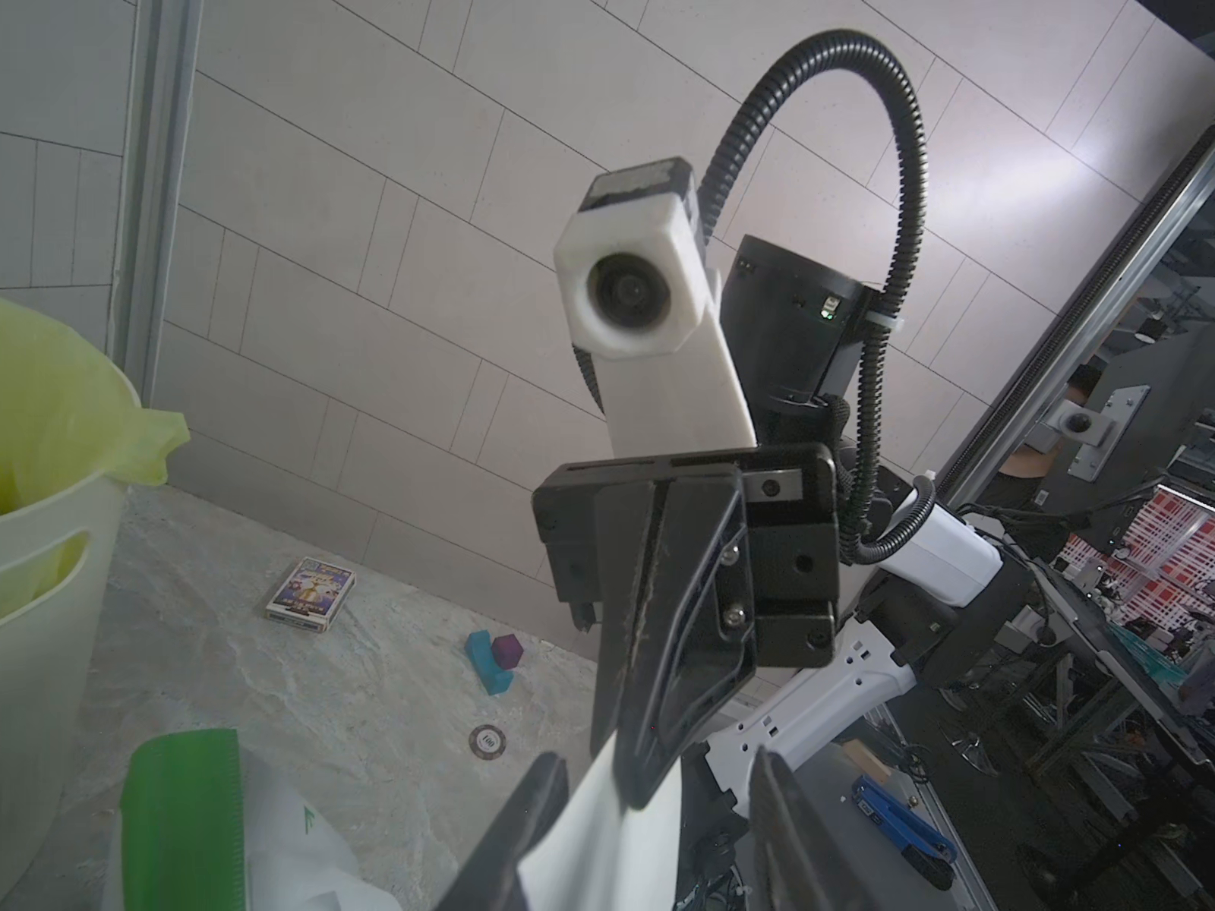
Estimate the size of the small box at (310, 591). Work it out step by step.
Physical size ~ 8.2 cm
Edge pixels: (292, 625), (327, 563)
Size in the image = sqrt((327 - 292)**2 + (625 - 563)**2) = 71 px
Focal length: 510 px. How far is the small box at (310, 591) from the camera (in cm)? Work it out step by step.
Distance from the camera = focal length * physical size / size in the image = 510 * 8.2 / 71 = 58.9 cm
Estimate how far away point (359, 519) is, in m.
0.71
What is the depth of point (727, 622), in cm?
16.3
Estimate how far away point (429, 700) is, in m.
0.56
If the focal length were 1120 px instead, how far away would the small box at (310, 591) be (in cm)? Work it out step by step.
Distance from the camera = focal length * physical size / size in the image = 1120 * 8.2 / 71 = 129.4 cm
